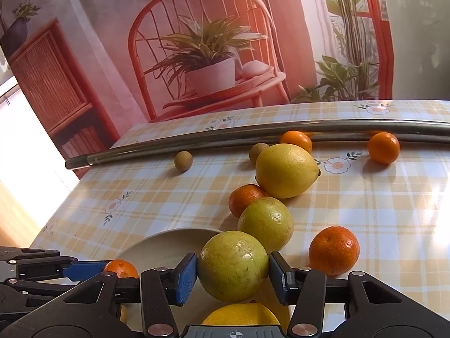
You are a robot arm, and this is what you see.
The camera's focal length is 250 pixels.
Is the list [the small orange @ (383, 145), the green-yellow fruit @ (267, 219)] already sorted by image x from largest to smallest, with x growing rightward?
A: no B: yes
B: yes
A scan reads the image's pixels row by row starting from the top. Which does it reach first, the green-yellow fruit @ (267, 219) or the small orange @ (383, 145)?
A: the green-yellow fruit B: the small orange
B: the small orange
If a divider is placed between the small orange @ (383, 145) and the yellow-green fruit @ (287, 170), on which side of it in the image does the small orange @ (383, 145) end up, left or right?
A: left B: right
B: right
